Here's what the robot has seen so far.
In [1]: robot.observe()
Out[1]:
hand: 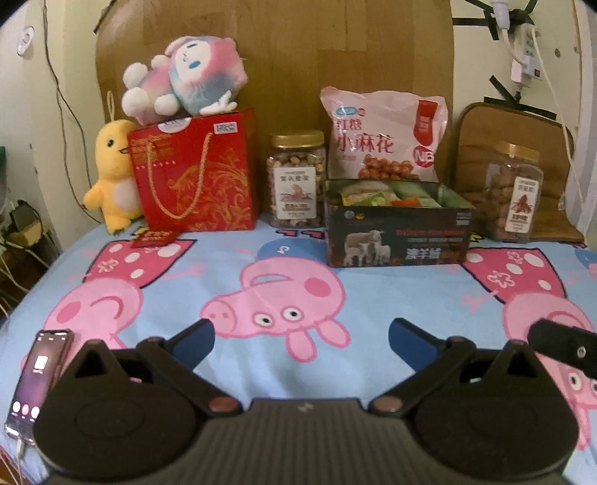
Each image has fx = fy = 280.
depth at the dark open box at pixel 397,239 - 0.334m
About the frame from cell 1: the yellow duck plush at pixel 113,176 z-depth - 0.407m
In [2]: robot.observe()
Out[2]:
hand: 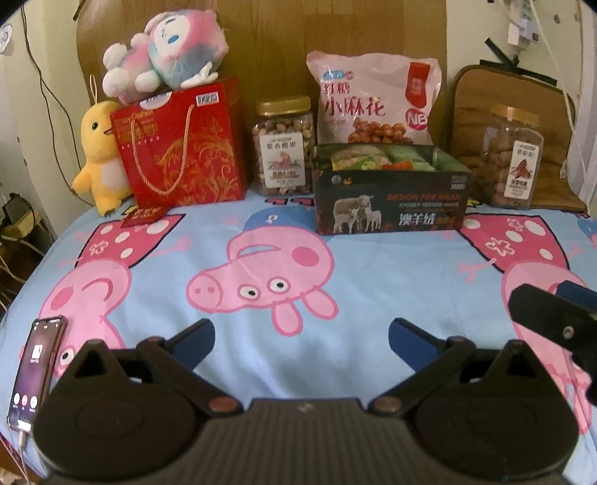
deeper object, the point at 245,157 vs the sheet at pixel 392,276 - the point at 245,157
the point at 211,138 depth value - 0.370m
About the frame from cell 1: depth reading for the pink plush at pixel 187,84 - 0.335m
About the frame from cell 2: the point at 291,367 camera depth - 0.209m
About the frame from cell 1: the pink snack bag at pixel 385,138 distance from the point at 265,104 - 0.226m
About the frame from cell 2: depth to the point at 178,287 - 0.285m
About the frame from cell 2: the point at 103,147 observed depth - 0.367m
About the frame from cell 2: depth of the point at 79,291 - 0.287m
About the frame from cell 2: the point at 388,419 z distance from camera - 0.054m
